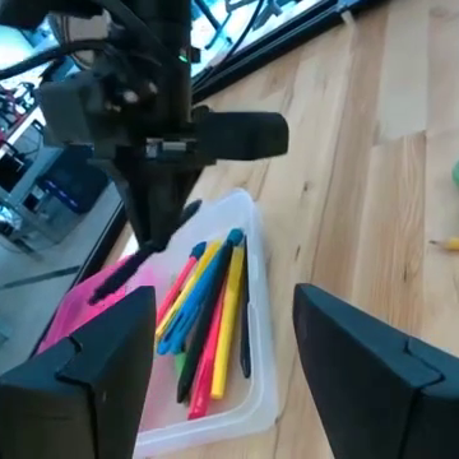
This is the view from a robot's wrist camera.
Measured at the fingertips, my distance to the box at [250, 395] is 0.161 m.
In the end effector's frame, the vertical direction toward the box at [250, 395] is down.
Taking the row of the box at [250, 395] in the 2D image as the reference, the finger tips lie above it.
